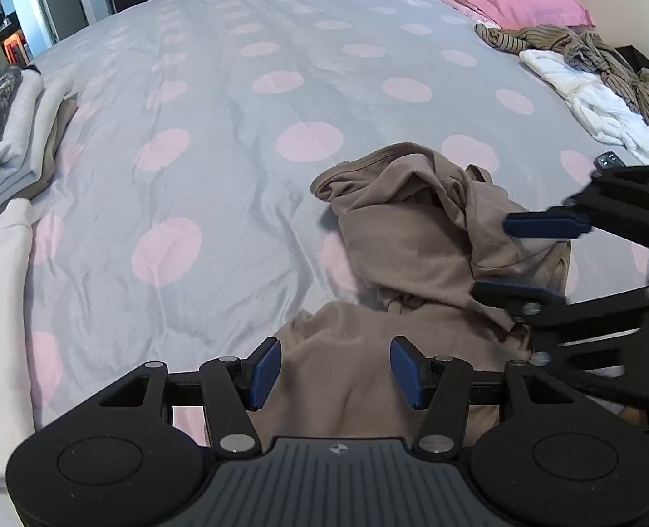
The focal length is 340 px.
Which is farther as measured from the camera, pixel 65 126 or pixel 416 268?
pixel 65 126

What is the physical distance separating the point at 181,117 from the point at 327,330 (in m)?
0.363

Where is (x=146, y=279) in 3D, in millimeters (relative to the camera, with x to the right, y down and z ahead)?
(-156, 14, 268)

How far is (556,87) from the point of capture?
0.450 m

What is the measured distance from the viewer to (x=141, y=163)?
346mm

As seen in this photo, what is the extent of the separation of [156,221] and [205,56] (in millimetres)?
392

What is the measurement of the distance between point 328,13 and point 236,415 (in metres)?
0.827

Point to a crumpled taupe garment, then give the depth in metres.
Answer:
(408, 232), 0.216 metres

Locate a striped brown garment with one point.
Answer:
[607,56]

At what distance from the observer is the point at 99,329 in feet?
0.790

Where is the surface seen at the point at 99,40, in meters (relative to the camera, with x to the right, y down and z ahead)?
(-0.723, -0.703, 0.713)

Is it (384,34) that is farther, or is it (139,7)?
(139,7)

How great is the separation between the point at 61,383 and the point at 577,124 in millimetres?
748

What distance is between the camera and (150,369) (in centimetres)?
9.0

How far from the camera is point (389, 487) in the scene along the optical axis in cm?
4.8

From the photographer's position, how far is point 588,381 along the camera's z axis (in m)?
0.100

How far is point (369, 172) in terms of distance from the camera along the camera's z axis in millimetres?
241

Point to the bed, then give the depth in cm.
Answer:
[226, 98], 41.1 cm

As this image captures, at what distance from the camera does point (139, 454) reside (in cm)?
5.2

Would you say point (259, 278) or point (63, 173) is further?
point (63, 173)
